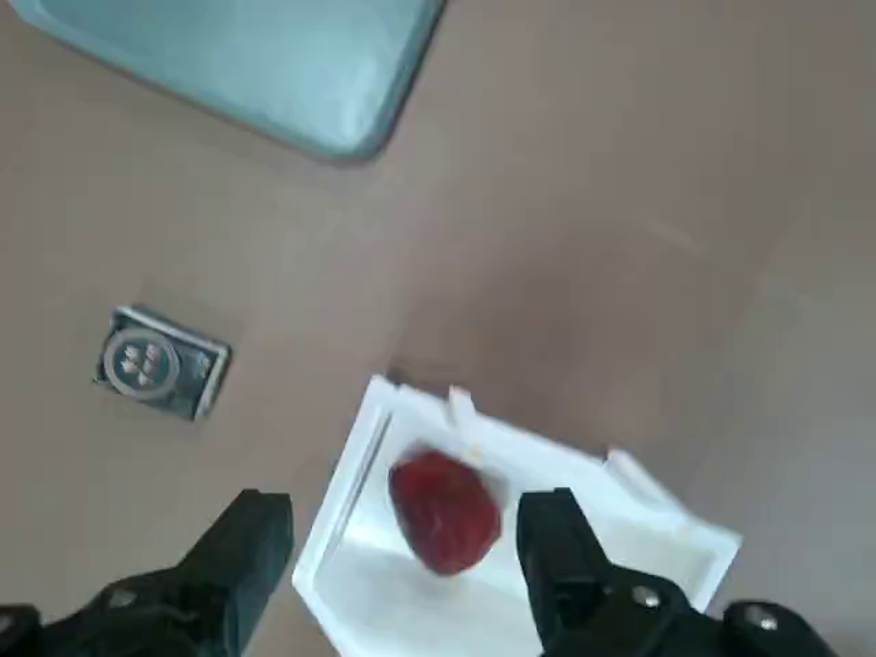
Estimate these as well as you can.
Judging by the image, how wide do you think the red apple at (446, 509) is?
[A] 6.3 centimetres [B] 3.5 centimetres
A
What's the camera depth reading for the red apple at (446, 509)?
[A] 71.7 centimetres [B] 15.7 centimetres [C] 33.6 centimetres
C
